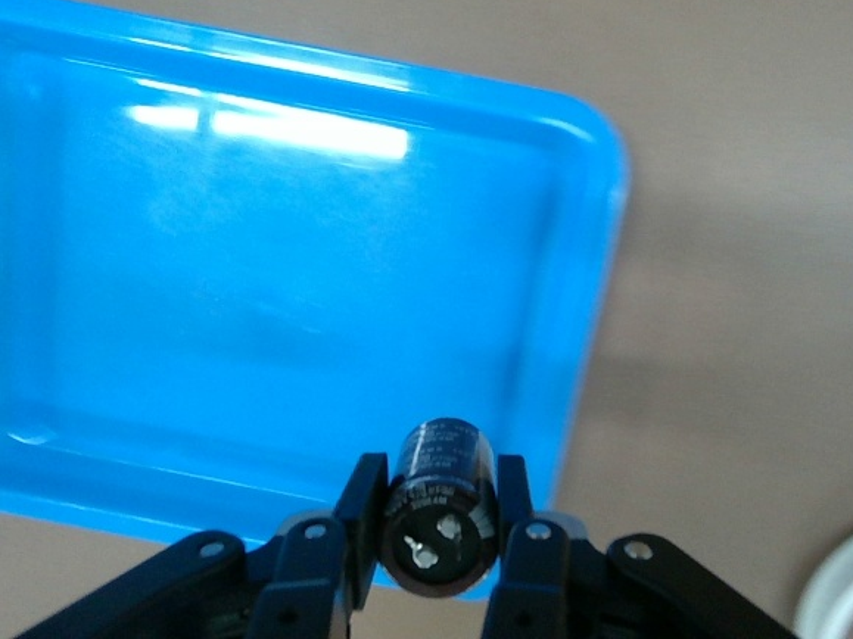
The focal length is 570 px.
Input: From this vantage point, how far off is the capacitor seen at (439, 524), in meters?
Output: about 0.130 meters
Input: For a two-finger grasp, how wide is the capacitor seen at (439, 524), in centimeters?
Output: about 2.5 centimeters
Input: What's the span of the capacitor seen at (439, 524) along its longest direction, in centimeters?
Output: about 4.7 centimeters
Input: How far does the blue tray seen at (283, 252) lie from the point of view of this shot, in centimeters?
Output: about 29.6 centimeters
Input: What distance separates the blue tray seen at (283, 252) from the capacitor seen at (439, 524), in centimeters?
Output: about 20.4 centimeters
